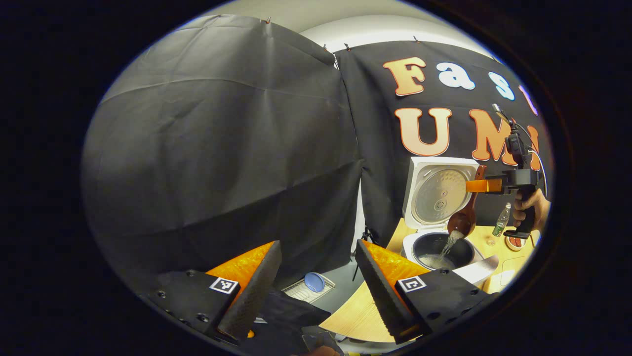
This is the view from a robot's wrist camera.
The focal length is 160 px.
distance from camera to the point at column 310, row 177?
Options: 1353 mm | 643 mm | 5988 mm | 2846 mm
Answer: 643 mm
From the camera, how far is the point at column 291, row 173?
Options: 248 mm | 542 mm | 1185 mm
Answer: 542 mm
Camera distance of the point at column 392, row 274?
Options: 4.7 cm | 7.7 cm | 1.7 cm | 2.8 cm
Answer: 7.7 cm
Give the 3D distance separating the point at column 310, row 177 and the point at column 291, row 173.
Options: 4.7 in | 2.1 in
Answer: 4.7 in
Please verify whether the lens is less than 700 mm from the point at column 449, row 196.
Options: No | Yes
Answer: Yes
